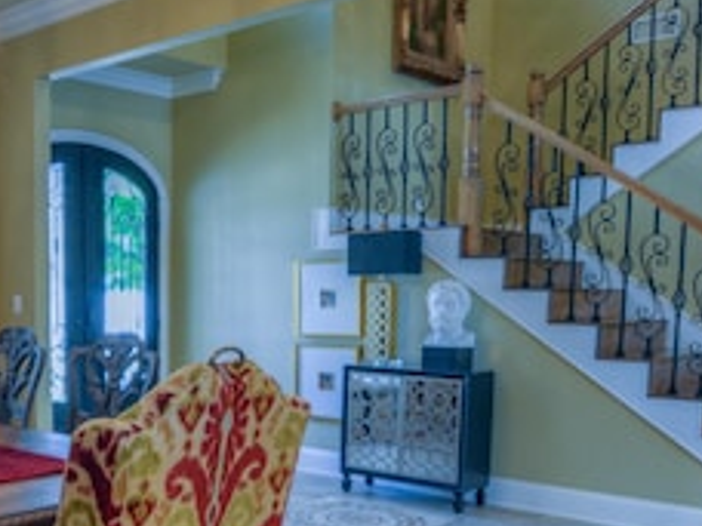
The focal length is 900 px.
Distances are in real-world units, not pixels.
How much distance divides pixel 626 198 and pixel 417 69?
72.3 inches

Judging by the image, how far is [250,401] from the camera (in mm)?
1876

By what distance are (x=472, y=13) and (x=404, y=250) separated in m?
2.70

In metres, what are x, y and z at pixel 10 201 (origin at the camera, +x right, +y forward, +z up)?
(-2.14, 5.42, 0.41)

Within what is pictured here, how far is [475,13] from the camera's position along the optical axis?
25.9 ft

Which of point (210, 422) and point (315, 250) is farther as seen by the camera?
point (315, 250)

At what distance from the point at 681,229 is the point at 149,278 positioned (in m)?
3.75

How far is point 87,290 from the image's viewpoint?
6826 mm

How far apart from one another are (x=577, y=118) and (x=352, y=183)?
1716 millimetres

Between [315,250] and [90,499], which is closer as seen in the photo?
[90,499]

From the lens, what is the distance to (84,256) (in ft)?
22.4

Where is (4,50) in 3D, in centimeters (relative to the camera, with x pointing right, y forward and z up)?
(-219, 552, 135)

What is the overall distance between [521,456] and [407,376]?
0.85 m

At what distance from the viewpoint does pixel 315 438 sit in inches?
253

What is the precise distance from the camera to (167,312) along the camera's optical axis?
722cm

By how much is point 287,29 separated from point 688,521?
4126 mm

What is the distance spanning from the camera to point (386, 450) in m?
5.75

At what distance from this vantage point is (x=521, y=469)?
576cm

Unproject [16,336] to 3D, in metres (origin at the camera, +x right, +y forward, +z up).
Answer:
(-1.55, 3.94, -0.33)

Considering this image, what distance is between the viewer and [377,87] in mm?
7024
